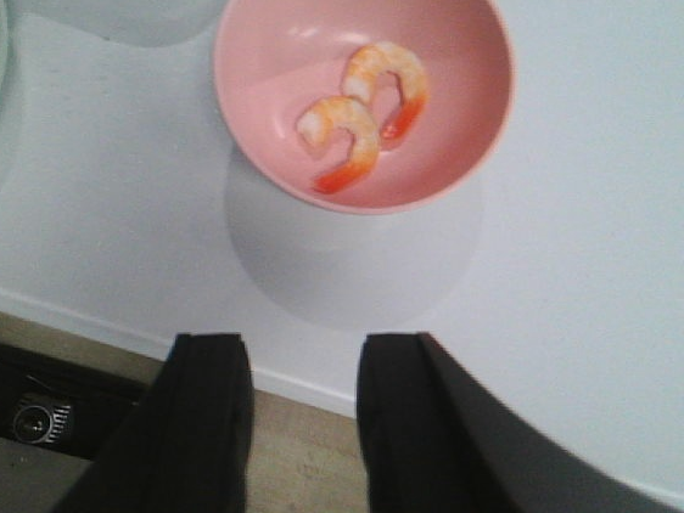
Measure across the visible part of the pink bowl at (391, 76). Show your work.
Physical span ≈ 13.3 cm
Edge pixels: (214, 76), (511, 76)
Apparent span = 511 - 214 = 297 px
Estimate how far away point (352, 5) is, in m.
0.305
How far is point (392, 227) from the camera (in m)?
0.313
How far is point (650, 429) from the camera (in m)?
0.304
